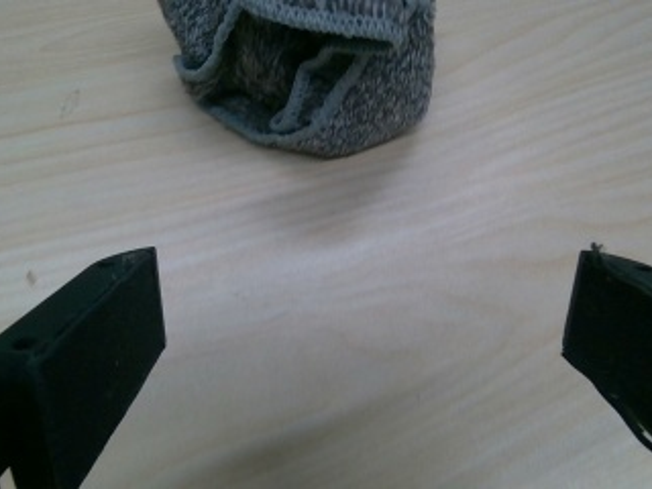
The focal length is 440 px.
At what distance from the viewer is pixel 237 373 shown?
0.138 metres

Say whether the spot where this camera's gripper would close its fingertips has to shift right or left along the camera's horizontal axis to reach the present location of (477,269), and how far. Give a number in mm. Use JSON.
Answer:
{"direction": "right", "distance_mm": 46}

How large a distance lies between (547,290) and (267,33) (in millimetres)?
131

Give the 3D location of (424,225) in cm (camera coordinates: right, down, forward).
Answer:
(3.7, -0.7, 16.8)

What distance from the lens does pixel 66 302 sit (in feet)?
0.232

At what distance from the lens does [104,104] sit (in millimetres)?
188

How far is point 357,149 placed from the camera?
0.593 ft

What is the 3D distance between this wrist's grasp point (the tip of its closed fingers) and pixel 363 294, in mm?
41

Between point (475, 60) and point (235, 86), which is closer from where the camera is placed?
point (235, 86)

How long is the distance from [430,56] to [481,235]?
0.231 ft

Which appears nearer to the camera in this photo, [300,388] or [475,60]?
[300,388]

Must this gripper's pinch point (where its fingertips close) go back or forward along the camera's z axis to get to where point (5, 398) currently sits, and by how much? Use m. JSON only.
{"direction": "back", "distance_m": 0.055}

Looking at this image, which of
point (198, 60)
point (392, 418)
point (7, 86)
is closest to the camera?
point (392, 418)

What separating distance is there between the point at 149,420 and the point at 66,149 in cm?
11.4

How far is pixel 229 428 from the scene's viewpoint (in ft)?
0.427

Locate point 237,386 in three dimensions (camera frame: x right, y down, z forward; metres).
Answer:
(-0.027, 0.044, 0.136)

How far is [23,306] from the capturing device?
144 millimetres

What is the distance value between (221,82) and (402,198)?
85 mm

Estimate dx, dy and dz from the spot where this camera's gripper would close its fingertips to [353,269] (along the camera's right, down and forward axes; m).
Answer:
(0.001, 0.001, 0.044)

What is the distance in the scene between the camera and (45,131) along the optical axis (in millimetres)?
180

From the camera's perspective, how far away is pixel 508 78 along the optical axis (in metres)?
0.211

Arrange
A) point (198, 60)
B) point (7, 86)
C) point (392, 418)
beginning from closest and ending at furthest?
point (392, 418)
point (198, 60)
point (7, 86)

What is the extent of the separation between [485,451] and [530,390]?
0.025 metres

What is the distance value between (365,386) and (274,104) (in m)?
0.110

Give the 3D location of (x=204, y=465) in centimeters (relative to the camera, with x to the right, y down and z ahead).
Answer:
(-3.5, 6.3, 12.5)

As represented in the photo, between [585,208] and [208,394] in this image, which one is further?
[585,208]

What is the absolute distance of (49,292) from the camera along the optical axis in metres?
0.146
